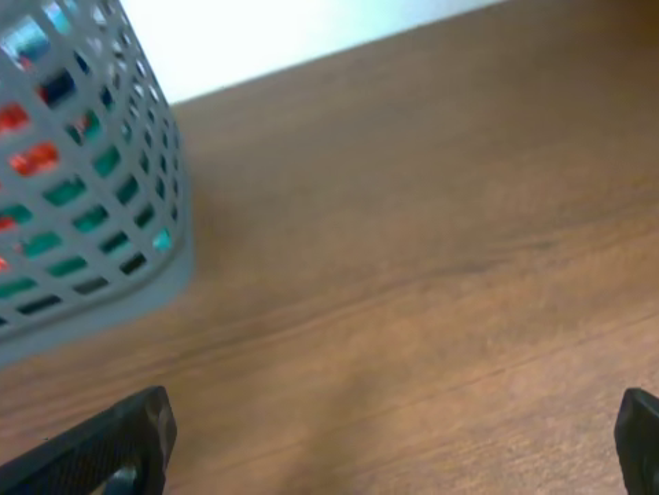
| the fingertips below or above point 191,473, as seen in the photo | above |
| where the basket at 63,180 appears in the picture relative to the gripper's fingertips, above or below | above |
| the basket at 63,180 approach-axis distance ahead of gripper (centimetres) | 16.9 |
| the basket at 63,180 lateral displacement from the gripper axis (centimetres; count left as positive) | +18.9 |
